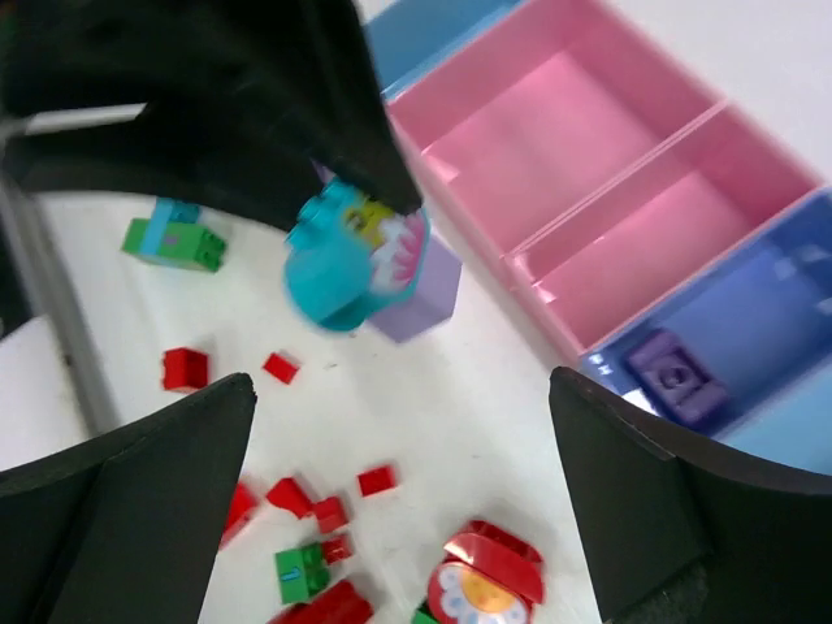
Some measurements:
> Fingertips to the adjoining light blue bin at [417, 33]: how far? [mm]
370 mm
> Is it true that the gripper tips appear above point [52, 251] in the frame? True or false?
false
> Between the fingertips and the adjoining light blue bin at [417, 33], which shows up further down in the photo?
the fingertips
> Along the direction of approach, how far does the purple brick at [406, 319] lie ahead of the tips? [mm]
39 mm
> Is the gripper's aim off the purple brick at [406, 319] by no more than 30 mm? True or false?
true
